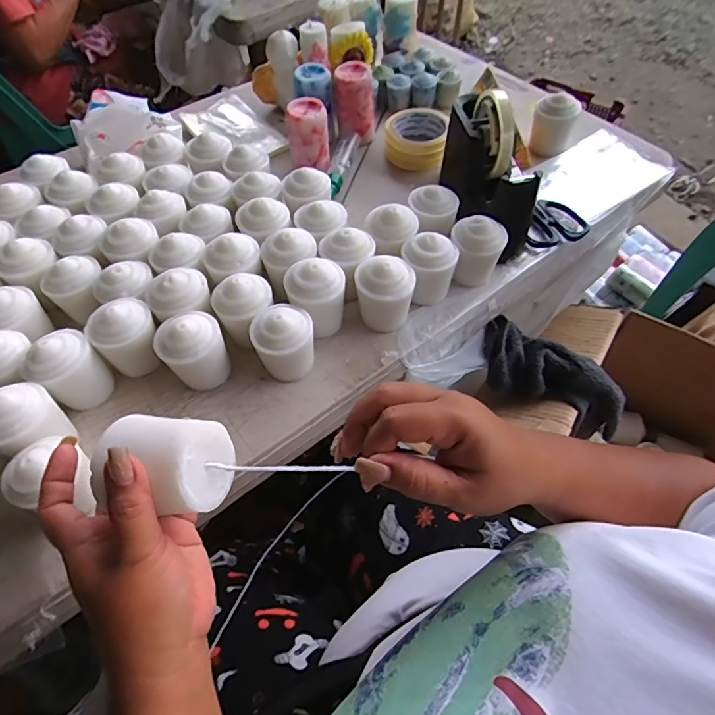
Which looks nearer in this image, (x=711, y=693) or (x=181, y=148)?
(x=711, y=693)

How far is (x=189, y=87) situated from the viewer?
108.8cm

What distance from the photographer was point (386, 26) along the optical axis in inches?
29.23

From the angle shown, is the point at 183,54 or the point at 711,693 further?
the point at 183,54

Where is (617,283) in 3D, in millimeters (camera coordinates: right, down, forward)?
(559, -159, 1004)

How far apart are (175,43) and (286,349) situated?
1031mm

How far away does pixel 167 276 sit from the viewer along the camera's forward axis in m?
0.438

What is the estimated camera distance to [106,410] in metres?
0.448

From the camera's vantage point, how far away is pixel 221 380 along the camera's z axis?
0.452 m

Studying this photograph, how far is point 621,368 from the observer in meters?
0.718

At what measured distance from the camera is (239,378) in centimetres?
46.0

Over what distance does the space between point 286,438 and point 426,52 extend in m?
0.658

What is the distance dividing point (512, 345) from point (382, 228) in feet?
0.748

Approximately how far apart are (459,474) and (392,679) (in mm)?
110

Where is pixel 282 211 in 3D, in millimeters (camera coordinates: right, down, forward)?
(-82, -161, 514)

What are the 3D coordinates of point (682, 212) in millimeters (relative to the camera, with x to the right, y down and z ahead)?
(1167, -519, 1680)

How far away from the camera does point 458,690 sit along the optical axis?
0.224 m

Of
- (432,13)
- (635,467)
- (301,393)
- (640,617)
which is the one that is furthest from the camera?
(432,13)

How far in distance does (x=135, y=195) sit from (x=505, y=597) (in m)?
0.548

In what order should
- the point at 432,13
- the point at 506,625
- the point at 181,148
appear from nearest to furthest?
the point at 506,625, the point at 181,148, the point at 432,13

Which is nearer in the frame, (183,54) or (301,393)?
(301,393)

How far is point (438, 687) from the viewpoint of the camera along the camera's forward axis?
228mm

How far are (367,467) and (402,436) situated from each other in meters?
0.025
